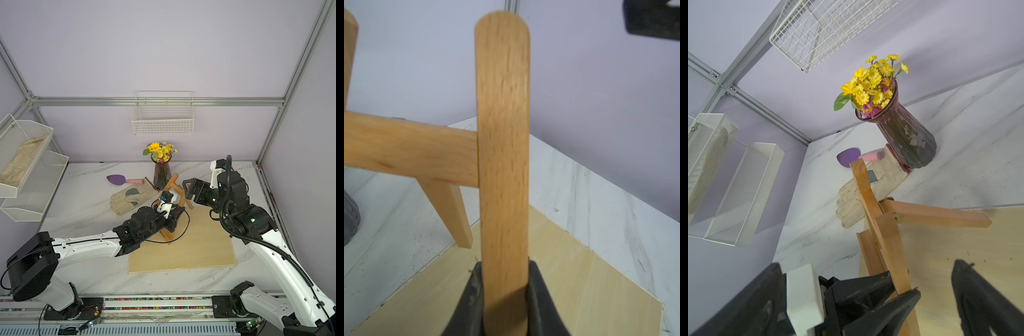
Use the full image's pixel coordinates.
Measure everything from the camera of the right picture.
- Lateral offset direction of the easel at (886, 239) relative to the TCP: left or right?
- I'm going with right.
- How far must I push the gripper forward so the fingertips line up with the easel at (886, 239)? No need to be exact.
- It's 4cm.
